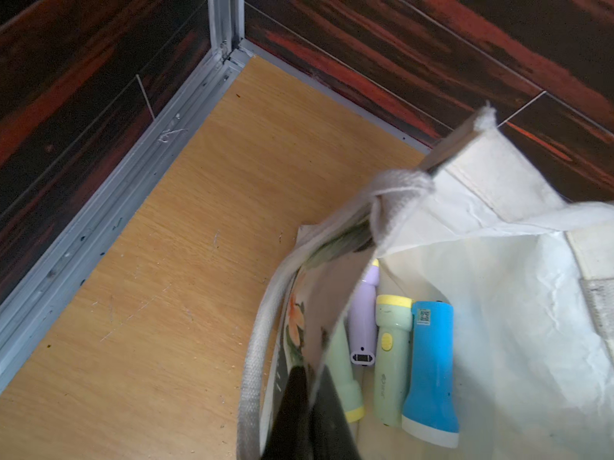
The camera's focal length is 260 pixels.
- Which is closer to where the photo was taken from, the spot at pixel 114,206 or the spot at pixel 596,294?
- The spot at pixel 596,294
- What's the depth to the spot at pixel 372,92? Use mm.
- 437 millimeters
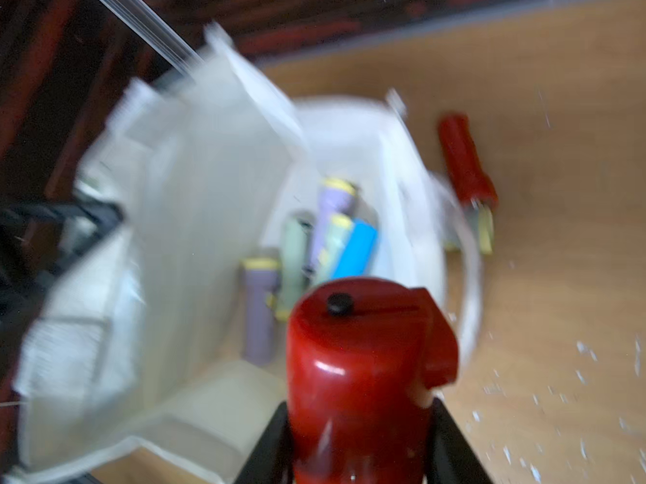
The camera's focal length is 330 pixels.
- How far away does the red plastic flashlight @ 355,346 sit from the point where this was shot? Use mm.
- 67 millimeters
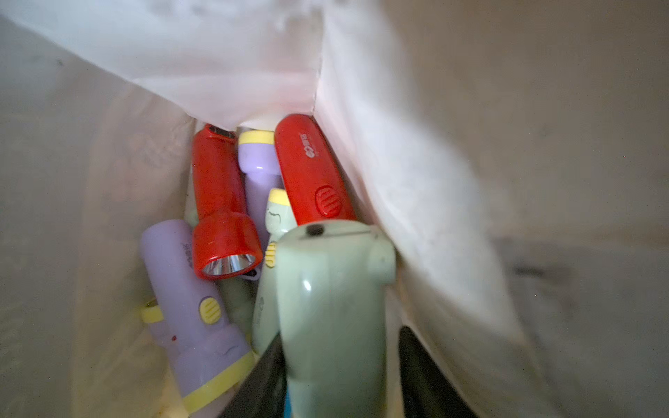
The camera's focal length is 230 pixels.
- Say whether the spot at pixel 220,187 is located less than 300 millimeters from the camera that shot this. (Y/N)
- Y
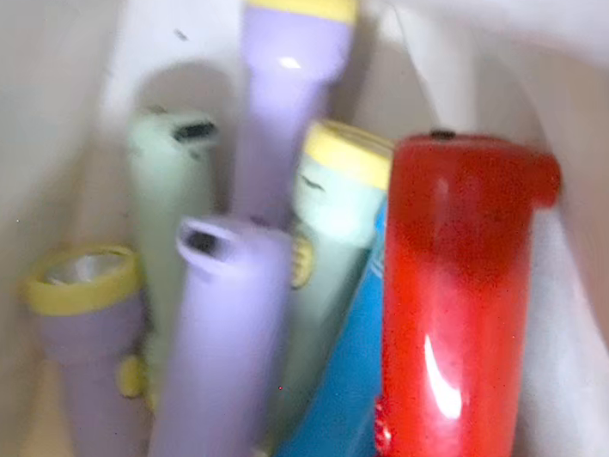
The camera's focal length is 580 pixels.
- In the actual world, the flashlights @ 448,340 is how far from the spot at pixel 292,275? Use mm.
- 65 millimeters
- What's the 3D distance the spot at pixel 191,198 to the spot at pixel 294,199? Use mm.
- 43 millimeters
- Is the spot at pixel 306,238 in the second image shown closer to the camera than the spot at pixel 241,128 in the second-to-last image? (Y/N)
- N
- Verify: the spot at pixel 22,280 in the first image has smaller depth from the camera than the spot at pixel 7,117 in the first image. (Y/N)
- N
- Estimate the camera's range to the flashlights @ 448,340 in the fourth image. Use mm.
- 134 millimeters
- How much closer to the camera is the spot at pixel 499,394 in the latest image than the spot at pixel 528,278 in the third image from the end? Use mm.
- 187 millimeters
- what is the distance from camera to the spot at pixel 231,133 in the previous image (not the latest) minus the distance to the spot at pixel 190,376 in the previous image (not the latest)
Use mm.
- 46 millimeters
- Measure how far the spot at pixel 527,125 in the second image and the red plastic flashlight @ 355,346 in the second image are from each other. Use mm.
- 412 millimeters
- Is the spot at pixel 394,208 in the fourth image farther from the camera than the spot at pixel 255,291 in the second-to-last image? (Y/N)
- N
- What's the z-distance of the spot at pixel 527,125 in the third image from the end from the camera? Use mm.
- 367 millimeters
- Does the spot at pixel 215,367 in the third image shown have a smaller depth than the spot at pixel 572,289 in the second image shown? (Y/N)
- Y
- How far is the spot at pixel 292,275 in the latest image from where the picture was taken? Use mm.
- 187 millimeters
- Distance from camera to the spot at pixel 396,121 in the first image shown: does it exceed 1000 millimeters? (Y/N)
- N
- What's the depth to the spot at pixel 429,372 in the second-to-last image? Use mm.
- 71 millimeters
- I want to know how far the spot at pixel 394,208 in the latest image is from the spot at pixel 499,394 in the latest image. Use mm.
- 46 millimeters
